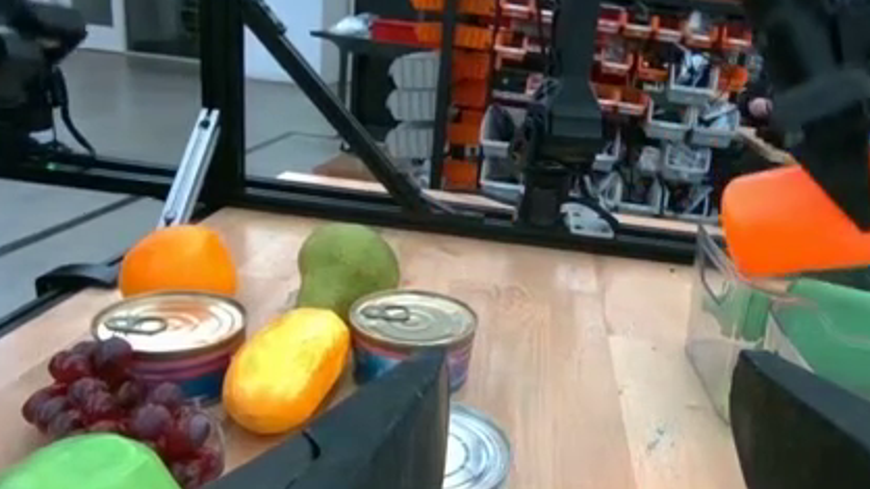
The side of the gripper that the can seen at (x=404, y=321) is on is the left.
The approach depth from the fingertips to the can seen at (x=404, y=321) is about 30.5 centimetres.
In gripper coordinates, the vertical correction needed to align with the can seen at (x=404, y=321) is 13.6 centimetres down.
